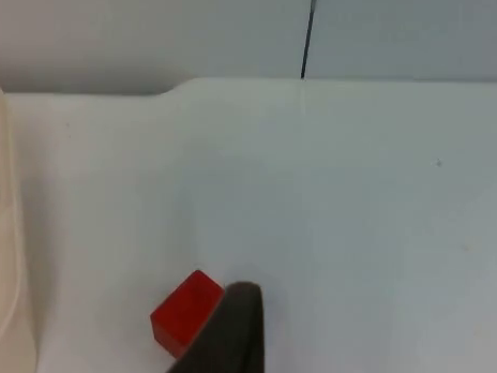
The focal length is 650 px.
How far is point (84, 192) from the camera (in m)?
0.58
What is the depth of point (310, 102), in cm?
67.4
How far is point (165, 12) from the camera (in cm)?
61.1
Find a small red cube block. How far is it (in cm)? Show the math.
Position in the image: (180, 317)
Endpoints: (159, 343), (210, 280)
Span in the image = √((210 − 159)² + (343 − 280)²) = 81 px
Real span ≈ 6.0 cm
Depth = focal length × real span ÷ span in the image = 650 × 6.0 ÷ 81 = 48.1 cm
